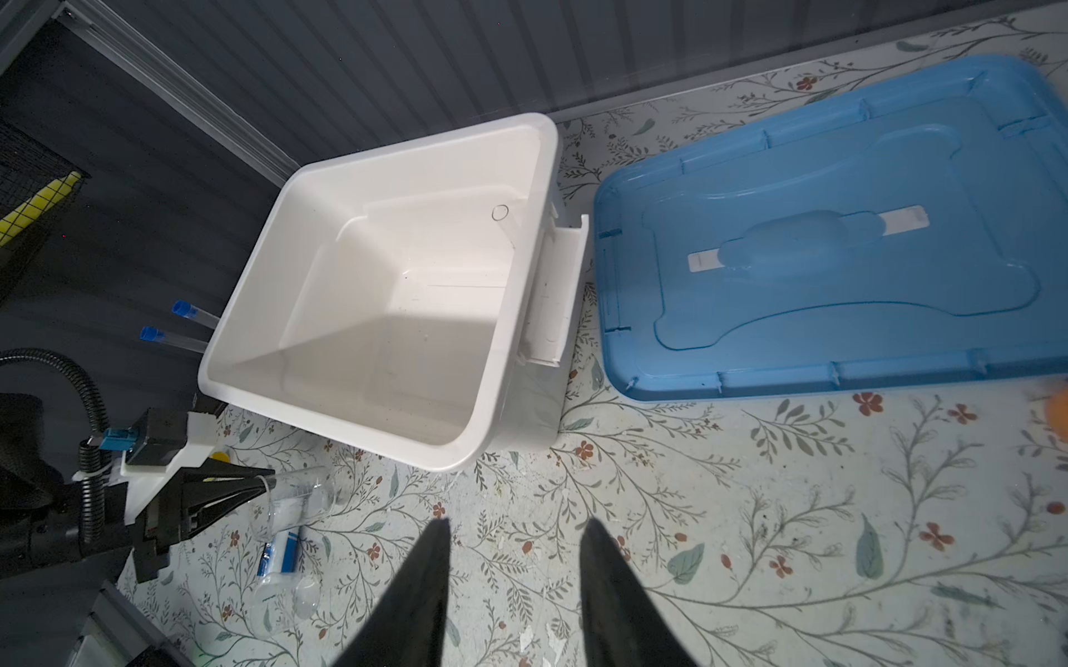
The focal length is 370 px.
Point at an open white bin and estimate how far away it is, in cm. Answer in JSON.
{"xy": [290, 259], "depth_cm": 41.1}
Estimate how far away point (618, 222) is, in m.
0.40
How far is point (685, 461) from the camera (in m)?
0.30
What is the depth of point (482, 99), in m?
0.56
